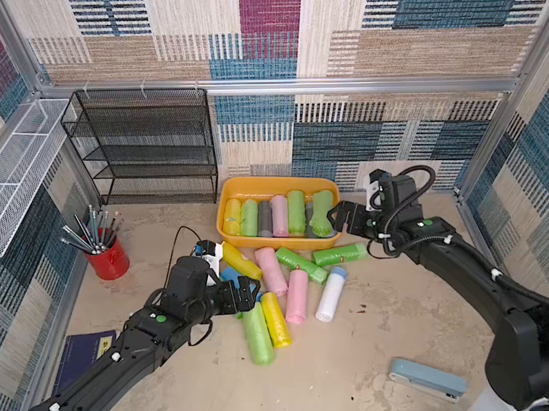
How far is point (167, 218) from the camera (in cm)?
117.8
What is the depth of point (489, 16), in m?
0.852
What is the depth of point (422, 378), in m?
0.823
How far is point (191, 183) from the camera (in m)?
1.219
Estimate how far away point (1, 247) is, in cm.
67.8
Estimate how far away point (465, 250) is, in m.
0.585
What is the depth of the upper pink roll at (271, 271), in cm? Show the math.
Actual span ≈ 15.2 cm
Edges: (260, 246), (282, 296)
Span in the image = sqrt((282 - 260)^2 + (296 - 246)^2) = 55 px
Focal length ≈ 380 px
Distance from the camera = focal length * actual span / span in the image = 380 * 15.2 / 55 = 105.0 cm
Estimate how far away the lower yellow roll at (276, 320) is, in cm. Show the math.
Actual span ≈ 14.0 cm
Edges: (268, 293), (284, 347)
Span in the image = sqrt((284 - 268)^2 + (347 - 293)^2) = 56 px
Distance from the camera = focal length * actual span / span in the image = 380 * 14.0 / 56 = 95.0 cm
